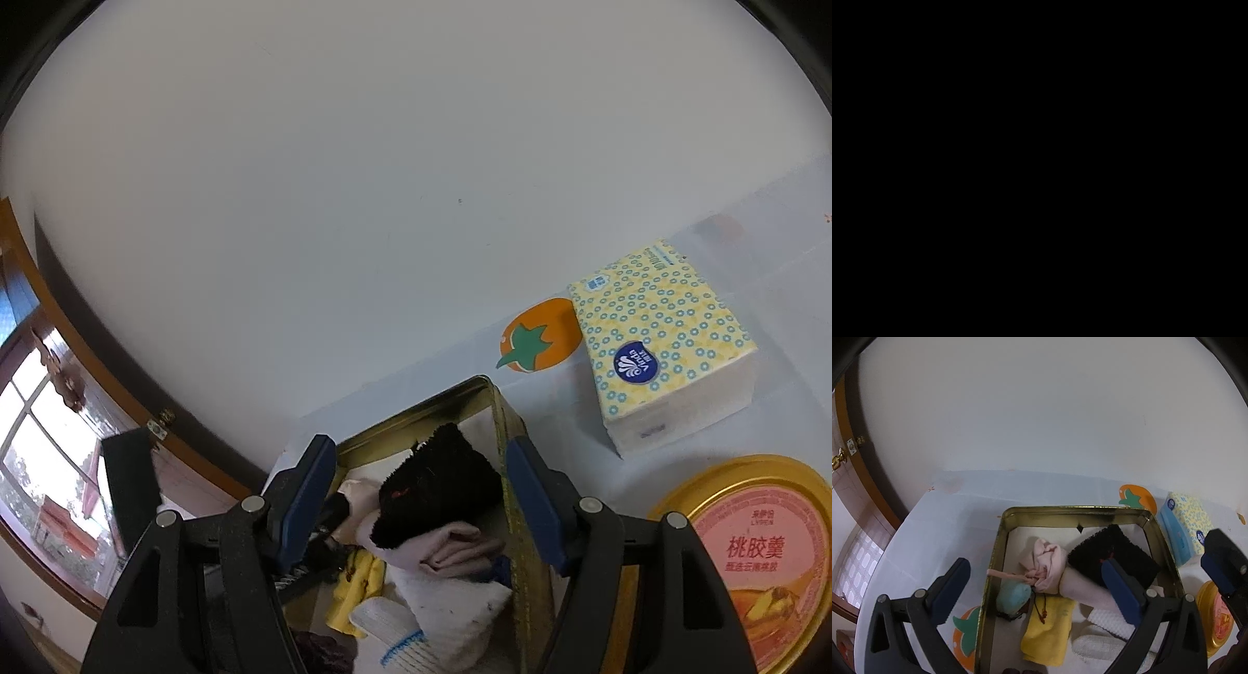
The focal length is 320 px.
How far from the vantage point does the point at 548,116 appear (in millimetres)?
220

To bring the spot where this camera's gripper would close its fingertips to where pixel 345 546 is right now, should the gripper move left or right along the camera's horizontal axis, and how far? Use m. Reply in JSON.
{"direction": "left", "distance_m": 0.064}

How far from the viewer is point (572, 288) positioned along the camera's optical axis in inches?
9.66

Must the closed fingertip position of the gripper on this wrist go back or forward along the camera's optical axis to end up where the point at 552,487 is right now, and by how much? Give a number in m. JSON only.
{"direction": "back", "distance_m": 0.050}

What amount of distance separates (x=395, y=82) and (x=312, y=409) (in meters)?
0.496

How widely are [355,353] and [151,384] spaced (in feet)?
1.891

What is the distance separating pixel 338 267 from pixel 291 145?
154 mm

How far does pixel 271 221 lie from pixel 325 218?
7.1 cm

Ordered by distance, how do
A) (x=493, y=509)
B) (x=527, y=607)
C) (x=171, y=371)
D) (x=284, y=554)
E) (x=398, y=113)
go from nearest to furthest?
(x=284, y=554), (x=527, y=607), (x=493, y=509), (x=398, y=113), (x=171, y=371)

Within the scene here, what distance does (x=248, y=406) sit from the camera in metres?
0.560

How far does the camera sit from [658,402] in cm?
13.4

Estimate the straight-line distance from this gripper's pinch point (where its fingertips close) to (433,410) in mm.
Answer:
148

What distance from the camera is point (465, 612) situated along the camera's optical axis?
0.122 m

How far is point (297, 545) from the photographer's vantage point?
0.227 ft

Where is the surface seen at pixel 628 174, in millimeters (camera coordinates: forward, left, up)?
(237, -217, 188)

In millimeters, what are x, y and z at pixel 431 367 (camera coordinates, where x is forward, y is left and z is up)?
(405, -18, -13)

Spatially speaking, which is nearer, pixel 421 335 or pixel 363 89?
pixel 363 89

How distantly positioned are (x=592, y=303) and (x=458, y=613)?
22.3 centimetres

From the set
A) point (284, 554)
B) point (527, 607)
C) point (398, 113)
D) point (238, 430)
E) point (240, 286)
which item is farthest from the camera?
point (238, 430)

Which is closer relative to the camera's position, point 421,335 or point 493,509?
point 493,509

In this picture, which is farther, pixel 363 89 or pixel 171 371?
pixel 171 371

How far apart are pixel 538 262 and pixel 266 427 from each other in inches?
22.55

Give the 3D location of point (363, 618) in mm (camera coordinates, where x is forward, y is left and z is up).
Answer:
(157, 36, -173)

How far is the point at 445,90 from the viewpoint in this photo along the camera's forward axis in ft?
0.711

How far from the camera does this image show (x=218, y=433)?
661mm

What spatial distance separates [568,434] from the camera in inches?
8.78

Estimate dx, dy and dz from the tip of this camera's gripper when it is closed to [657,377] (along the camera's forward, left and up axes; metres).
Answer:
(0.009, -0.129, 0.025)
